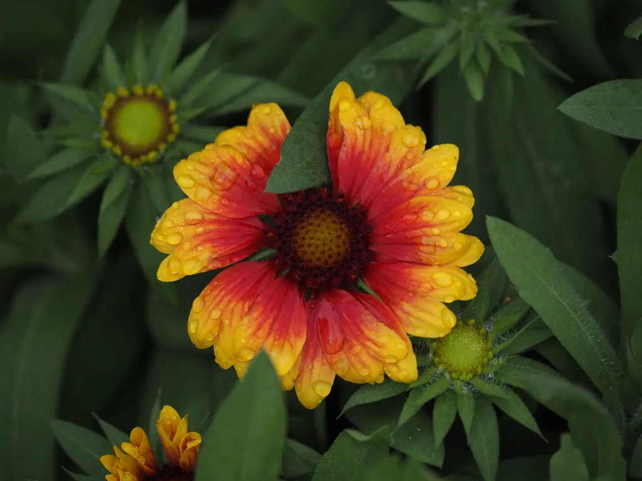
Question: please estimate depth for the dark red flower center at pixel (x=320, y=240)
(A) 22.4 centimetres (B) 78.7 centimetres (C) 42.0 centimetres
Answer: (A) 22.4 centimetres

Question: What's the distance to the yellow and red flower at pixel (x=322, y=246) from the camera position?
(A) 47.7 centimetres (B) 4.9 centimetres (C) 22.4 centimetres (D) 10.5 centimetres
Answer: (C) 22.4 centimetres

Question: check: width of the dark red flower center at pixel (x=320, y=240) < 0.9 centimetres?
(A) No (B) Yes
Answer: (A) No

